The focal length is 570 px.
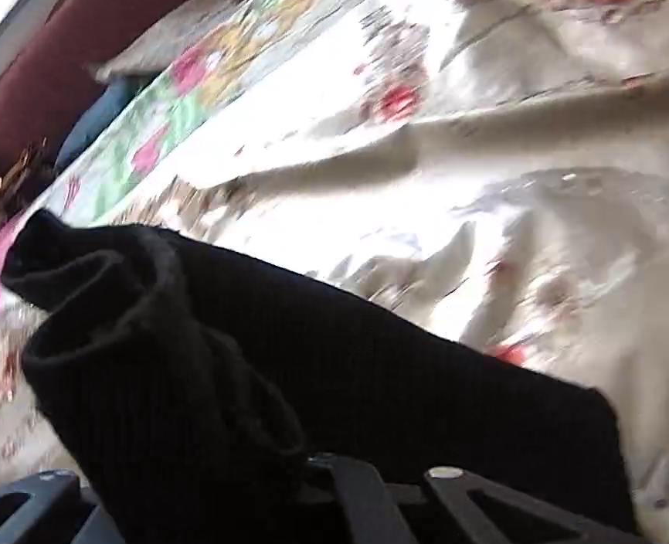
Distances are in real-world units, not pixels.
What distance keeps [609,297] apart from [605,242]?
1.47 inches

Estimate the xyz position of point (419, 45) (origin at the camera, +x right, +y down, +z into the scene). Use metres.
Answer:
(0.092, -0.229, 0.552)

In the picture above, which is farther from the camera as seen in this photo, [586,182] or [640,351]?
[586,182]

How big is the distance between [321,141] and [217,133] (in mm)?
225

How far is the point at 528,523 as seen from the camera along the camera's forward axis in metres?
0.073

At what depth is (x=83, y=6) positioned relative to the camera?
1.784 meters

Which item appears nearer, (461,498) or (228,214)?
(461,498)

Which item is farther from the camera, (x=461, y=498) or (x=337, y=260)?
(x=337, y=260)

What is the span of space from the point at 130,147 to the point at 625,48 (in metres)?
0.883

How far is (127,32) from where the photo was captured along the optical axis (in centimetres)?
185.1

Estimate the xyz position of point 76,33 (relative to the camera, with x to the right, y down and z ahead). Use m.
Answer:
(-0.908, -0.889, 1.826)

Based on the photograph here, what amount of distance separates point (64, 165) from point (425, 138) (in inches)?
70.47

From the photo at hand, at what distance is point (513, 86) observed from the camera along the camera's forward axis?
1.429ft

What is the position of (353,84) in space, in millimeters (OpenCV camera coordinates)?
(24, -198, 590)

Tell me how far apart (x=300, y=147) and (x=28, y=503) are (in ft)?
1.769

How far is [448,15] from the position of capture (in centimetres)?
54.3

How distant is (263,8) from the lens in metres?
0.944

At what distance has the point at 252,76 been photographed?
77.6 centimetres

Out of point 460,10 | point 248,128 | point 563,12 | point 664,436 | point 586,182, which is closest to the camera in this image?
point 664,436

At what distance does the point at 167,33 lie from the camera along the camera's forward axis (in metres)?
1.700

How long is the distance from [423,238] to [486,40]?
0.722ft

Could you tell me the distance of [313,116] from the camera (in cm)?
60.8

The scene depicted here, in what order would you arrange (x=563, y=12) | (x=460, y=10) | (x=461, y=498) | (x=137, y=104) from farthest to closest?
(x=137, y=104)
(x=460, y=10)
(x=563, y=12)
(x=461, y=498)
